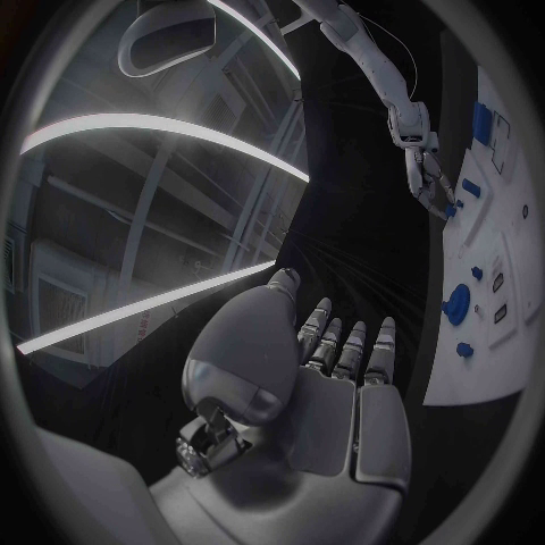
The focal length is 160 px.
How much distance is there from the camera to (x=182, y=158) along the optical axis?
169.6 centimetres

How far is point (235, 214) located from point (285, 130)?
72.79 inches

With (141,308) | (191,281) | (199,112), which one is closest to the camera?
(141,308)

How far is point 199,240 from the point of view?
7.496ft

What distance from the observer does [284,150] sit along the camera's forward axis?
287.0 cm

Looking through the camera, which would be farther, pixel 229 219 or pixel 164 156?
pixel 229 219

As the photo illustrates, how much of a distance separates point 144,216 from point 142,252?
2.114 ft

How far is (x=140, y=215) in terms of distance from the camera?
133.0 cm

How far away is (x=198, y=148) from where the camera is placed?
1850 millimetres

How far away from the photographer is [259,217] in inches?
112.42

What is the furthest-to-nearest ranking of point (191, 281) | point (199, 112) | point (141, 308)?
point (191, 281)
point (199, 112)
point (141, 308)

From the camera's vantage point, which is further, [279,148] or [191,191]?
[279,148]

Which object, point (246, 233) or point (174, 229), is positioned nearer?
point (174, 229)

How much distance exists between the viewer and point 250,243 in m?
2.83

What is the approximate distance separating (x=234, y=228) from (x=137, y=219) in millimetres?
1588

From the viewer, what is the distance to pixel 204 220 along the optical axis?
7.434ft

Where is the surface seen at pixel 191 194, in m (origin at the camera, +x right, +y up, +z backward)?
(-1.195, 0.897, -1.928)

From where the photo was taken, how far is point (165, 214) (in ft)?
5.82

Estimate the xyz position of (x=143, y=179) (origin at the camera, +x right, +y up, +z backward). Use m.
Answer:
(-1.570, 0.893, -1.337)

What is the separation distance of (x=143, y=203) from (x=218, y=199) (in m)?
1.19

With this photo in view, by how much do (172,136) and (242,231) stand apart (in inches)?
66.21

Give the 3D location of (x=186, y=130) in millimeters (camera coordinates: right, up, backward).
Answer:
(-801, 1038, -1048)

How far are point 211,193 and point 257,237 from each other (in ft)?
3.48
